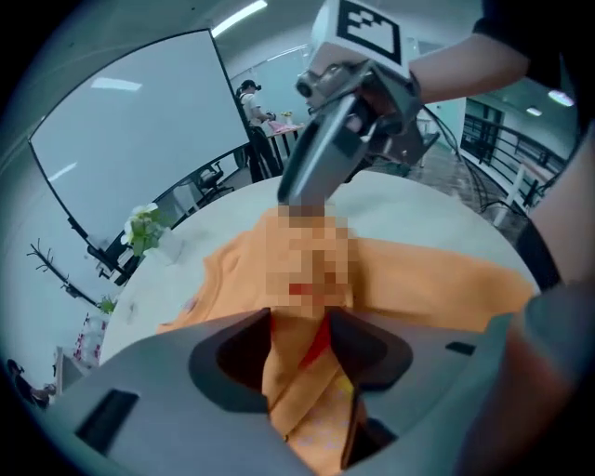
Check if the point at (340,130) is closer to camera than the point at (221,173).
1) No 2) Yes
2
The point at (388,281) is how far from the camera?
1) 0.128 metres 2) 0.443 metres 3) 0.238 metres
1
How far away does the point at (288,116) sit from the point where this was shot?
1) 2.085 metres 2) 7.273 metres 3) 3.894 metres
1
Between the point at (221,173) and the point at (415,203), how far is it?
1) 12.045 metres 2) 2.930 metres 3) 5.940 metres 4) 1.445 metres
2
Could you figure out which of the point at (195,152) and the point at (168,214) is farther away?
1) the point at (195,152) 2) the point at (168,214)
2
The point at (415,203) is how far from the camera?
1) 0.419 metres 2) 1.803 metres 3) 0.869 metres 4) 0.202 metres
4
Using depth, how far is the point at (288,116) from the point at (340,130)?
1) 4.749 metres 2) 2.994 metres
2
